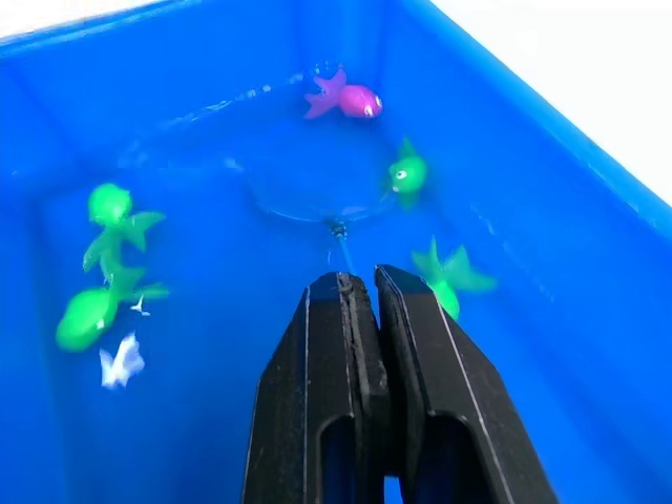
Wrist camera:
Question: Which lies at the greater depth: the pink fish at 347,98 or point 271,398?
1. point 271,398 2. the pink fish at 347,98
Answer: 2. the pink fish at 347,98

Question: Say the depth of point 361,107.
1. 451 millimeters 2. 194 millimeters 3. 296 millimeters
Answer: 2. 194 millimeters

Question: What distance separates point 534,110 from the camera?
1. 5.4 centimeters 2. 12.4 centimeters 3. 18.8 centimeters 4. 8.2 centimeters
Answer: 2. 12.4 centimeters

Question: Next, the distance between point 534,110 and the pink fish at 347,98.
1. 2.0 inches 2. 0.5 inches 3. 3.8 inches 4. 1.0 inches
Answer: 3. 3.8 inches

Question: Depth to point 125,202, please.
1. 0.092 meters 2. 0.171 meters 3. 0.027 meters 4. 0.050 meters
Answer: 2. 0.171 meters

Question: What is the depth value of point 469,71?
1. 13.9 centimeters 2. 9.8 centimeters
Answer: 1. 13.9 centimeters

